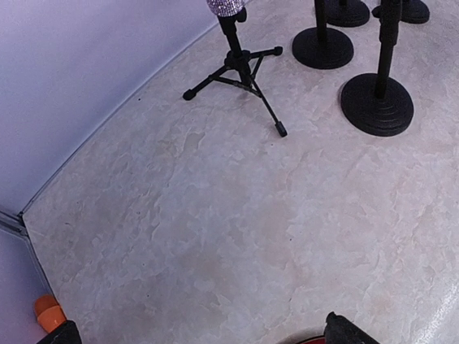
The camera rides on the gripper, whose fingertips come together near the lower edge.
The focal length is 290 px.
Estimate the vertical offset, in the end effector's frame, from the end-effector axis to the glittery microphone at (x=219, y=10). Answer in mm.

144mm up

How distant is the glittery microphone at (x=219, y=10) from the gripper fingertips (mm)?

roughly 272mm

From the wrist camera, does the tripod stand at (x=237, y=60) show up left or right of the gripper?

right

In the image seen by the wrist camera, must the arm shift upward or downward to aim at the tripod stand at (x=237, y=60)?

up

